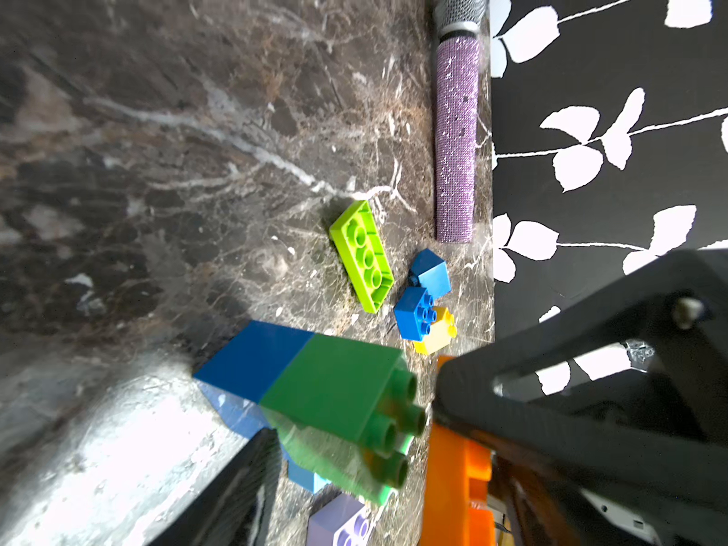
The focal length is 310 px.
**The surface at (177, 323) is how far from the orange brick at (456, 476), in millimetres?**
The distance is about 105 mm.

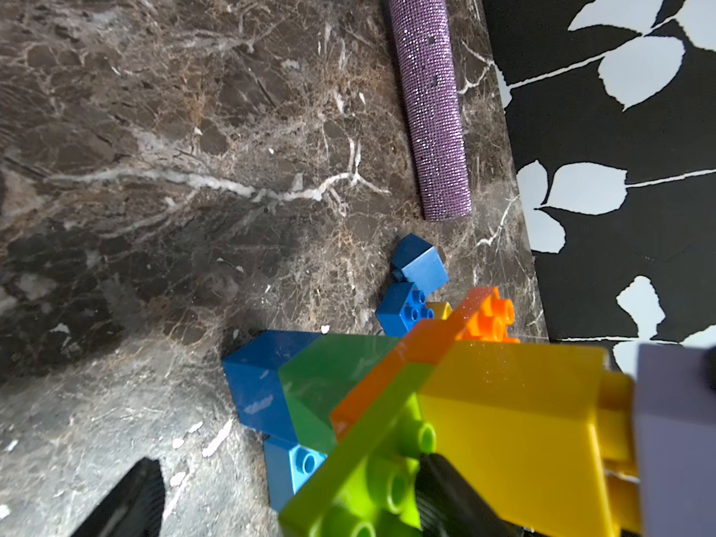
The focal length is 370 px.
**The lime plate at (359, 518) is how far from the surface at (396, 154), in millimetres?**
The distance is about 275 mm.

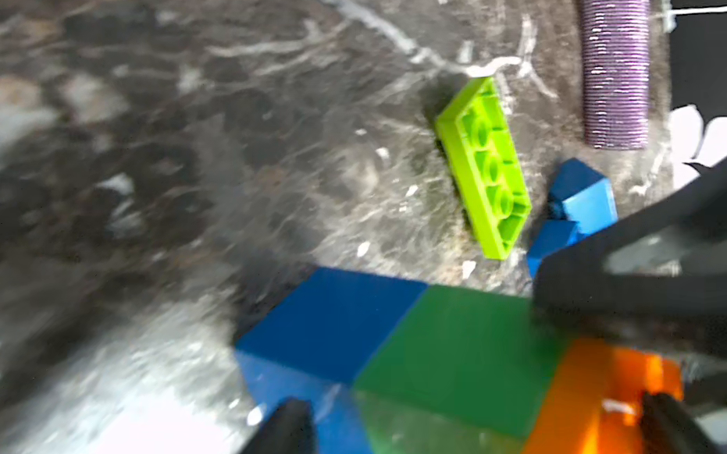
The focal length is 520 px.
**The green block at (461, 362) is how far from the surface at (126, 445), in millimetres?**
The distance is about 69 mm.

